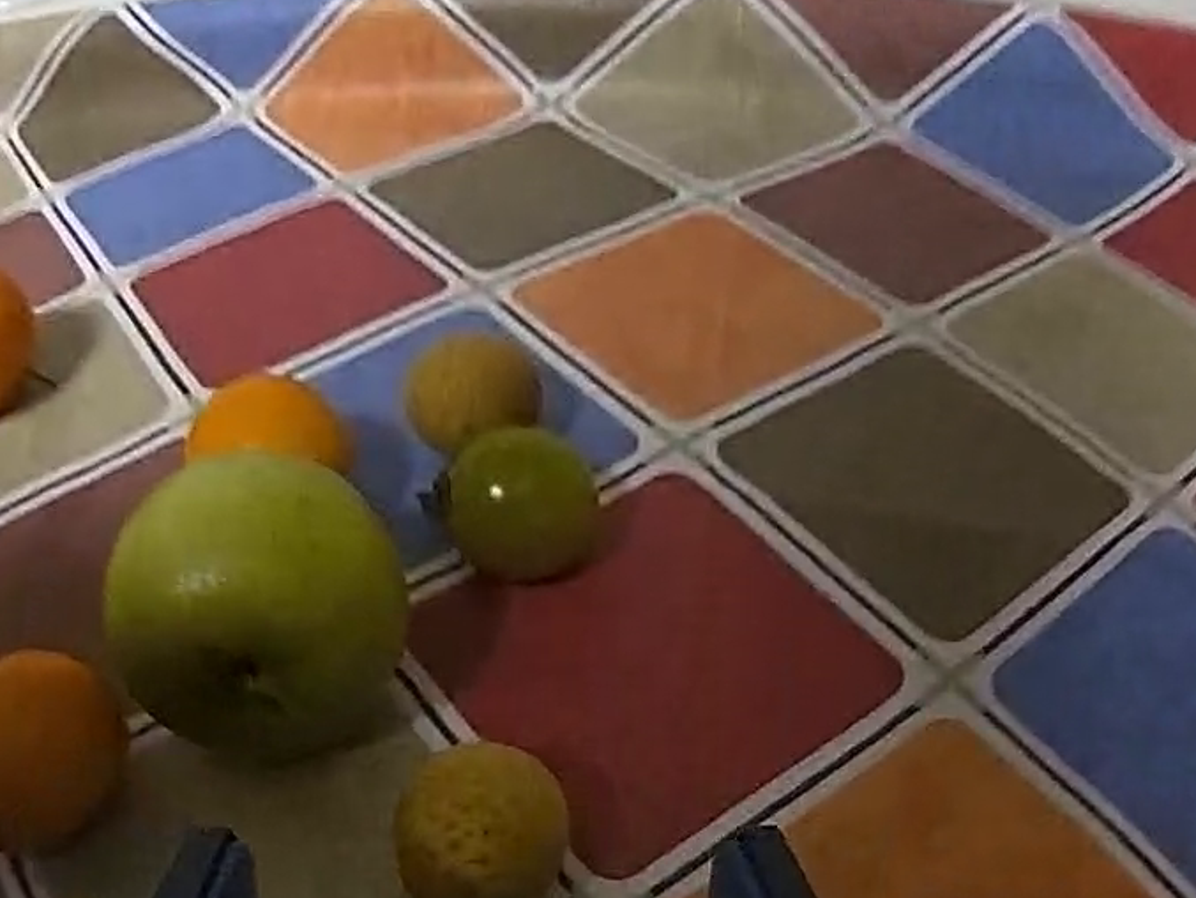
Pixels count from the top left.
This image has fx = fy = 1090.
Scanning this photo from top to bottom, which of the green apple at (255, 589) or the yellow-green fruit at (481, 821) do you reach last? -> the yellow-green fruit
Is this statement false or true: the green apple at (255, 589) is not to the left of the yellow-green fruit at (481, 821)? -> false
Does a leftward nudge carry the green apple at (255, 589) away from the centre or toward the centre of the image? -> away from the centre
